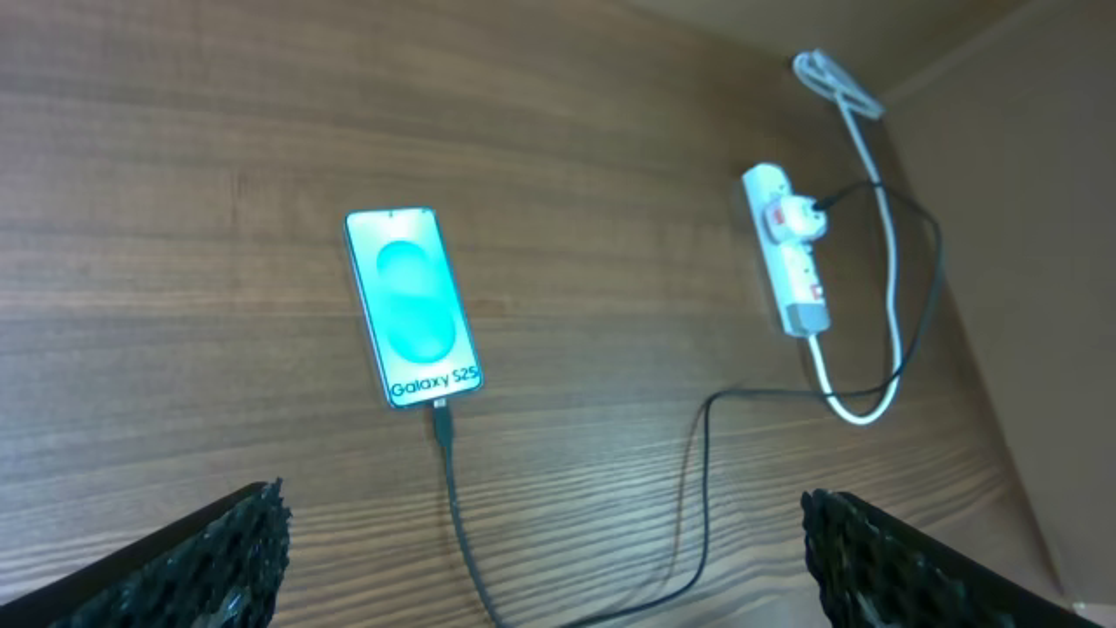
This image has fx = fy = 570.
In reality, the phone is 7cm wide.
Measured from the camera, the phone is 40cm away.
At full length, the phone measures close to 14cm.
